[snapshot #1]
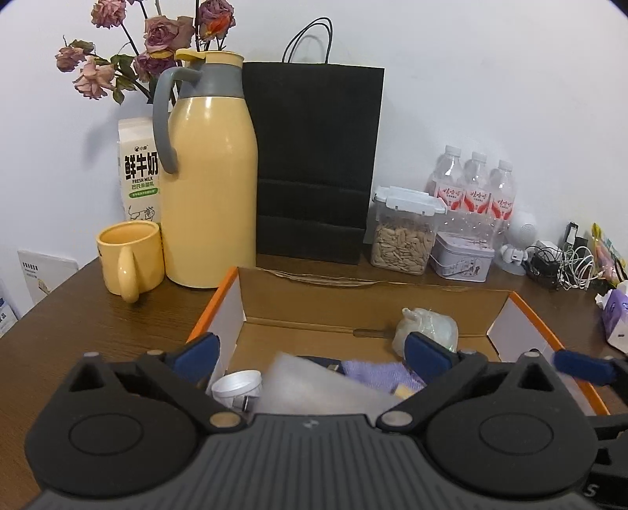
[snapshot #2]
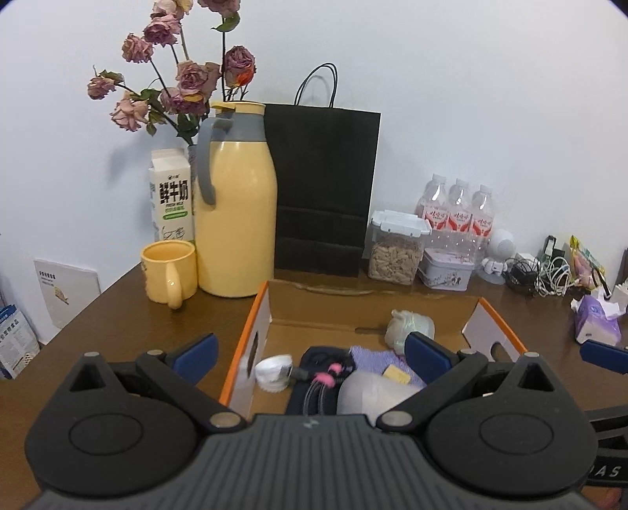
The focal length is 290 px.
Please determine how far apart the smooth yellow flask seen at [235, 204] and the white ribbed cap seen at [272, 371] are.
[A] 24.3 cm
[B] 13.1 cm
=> [A] 24.3 cm
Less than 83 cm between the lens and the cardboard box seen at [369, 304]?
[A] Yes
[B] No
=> [A] Yes
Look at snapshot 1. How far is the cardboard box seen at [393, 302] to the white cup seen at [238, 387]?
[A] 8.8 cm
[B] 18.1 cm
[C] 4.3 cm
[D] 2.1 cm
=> [B] 18.1 cm
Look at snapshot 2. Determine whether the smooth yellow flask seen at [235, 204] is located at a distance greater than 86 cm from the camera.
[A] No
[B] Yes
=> [A] No
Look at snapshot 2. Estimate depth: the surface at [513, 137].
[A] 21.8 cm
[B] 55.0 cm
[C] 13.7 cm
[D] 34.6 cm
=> [B] 55.0 cm
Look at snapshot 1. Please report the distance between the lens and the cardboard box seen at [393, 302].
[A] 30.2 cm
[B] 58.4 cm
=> [A] 30.2 cm
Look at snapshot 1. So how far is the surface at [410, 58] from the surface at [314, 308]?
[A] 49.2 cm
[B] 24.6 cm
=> [A] 49.2 cm
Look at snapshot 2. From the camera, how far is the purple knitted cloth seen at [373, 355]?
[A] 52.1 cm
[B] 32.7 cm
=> [B] 32.7 cm
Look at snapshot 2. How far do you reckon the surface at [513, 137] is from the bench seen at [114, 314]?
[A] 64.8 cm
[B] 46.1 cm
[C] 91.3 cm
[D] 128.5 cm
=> [C] 91.3 cm
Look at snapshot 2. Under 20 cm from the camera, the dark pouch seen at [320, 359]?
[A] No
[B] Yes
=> [A] No
